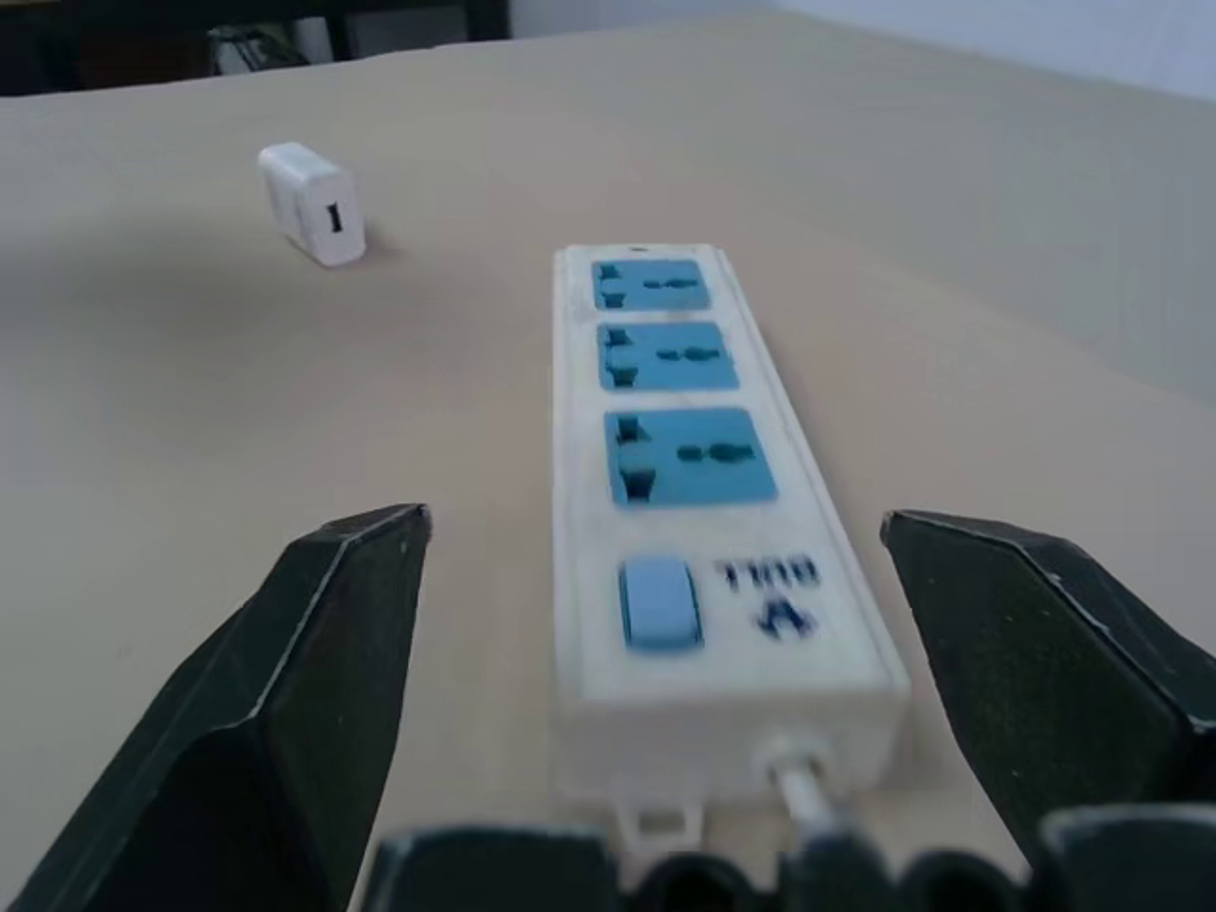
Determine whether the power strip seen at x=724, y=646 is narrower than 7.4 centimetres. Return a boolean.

true

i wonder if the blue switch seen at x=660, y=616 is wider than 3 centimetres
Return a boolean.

false

